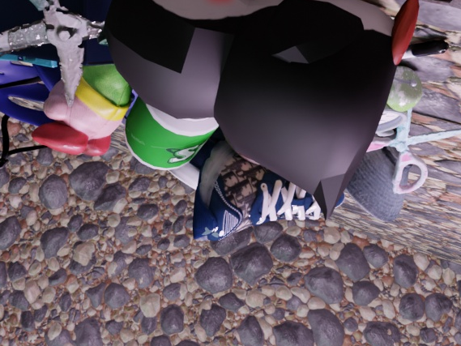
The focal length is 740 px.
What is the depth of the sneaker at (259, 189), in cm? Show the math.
Opposite edges: (192, 213), (322, 212)
Actual size across the line of sight ≈ 14.6 cm
Size in the image = √((322 − 192)² + (213 − 212)²) = 130 px
Distance = focal length × actual size / size in the image = 740 × 14.6 / 130 = 83.1 cm
